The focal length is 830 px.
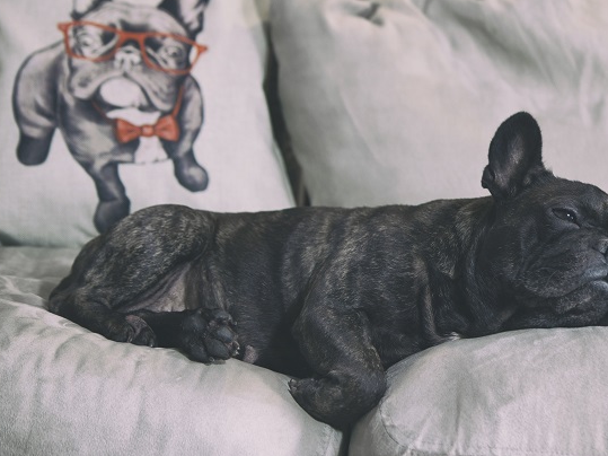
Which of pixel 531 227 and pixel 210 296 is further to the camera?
pixel 210 296

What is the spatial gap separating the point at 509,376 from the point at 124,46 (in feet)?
5.03

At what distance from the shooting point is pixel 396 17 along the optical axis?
245 centimetres

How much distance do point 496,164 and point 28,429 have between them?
1014 millimetres

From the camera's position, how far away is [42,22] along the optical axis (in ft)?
7.81

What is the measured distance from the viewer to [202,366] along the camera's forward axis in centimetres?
152

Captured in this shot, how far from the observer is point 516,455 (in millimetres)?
1253

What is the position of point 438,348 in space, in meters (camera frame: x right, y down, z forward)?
(0.25, 0.22, 1.53)

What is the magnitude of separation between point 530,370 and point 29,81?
1624mm

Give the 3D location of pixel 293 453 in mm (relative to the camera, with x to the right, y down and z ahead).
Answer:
(-17, 371, 1378)

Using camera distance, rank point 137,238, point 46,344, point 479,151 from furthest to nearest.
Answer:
1. point 479,151
2. point 137,238
3. point 46,344

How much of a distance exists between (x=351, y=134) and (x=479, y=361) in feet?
3.48

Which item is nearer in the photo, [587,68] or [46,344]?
[46,344]

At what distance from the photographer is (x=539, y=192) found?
1660 mm

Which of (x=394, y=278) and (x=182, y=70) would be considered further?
(x=182, y=70)

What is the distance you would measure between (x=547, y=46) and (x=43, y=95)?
142cm

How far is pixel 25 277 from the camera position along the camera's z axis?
210cm

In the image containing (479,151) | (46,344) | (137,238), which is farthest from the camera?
(479,151)

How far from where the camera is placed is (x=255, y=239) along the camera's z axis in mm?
1928

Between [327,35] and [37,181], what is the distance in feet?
2.96

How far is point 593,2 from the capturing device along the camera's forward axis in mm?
2461

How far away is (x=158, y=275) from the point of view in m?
1.86

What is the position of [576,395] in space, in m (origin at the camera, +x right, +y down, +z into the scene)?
(0.43, 0.26, 1.30)
